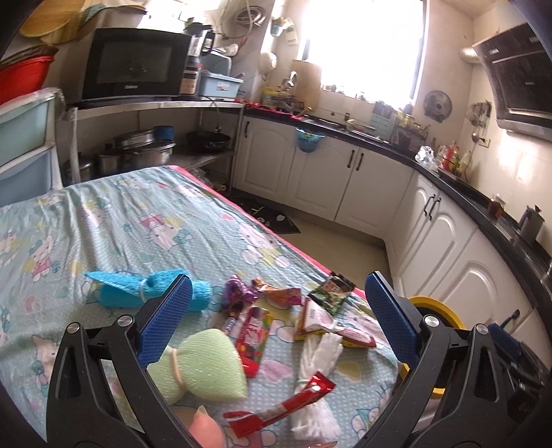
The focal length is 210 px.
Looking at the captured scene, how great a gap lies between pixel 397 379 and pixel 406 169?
1.351 metres

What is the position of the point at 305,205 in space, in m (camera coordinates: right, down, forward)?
(0.223, -0.106, 1.573)

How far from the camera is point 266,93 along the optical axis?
1682 millimetres

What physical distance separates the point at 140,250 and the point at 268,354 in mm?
261

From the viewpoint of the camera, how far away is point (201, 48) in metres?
0.776

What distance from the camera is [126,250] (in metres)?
0.296

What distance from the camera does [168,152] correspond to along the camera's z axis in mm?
884

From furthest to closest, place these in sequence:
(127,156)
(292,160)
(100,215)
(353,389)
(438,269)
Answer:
(292,160), (127,156), (438,269), (100,215), (353,389)

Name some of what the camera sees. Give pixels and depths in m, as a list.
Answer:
- worktop (104,221): 0.330 m

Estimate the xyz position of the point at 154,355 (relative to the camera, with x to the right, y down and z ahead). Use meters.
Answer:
(-0.049, 0.055, 0.062)

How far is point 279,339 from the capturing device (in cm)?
24.3

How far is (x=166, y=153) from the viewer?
872mm

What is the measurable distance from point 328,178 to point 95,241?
1.373m

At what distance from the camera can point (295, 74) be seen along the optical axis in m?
1.407

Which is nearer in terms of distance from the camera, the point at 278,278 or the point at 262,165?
the point at 278,278

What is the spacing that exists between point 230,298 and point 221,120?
151.3cm

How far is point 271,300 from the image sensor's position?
11.62 inches

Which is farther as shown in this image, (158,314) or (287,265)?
(287,265)
